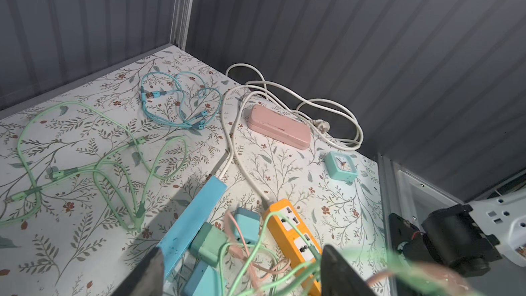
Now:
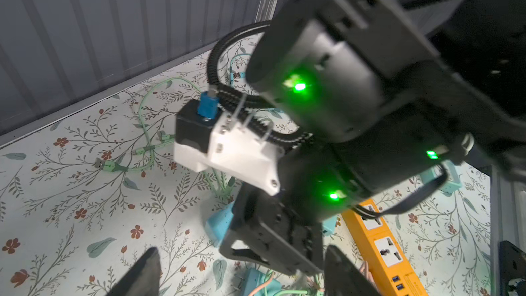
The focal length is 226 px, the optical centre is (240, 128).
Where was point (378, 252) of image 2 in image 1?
[298, 250]
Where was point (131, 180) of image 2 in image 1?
[3, 237]
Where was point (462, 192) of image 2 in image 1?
[360, 179]
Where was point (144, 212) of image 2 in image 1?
[25, 275]
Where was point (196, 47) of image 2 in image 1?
[100, 68]
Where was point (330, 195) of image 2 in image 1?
moved
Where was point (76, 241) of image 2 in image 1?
out of view
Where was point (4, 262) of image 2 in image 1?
out of view
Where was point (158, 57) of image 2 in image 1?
[49, 80]
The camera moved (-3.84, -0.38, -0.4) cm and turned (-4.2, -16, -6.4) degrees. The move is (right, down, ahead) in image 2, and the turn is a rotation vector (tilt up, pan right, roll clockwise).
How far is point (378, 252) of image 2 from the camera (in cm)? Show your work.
Same point in image 1: (298, 250)
Lens distortion: small, but non-square pixels can throw off triangulation
Depth by eye ≈ 33.7 cm
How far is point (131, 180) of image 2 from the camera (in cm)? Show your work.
Same point in image 1: (3, 237)
Lens distortion: small, but non-square pixels can throw off triangulation
Depth by eye ≈ 35.4 cm
